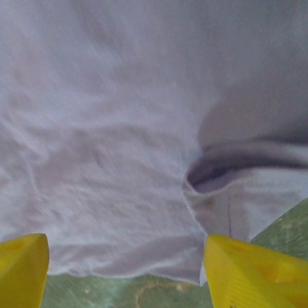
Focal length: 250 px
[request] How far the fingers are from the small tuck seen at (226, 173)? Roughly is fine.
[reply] 9 cm.
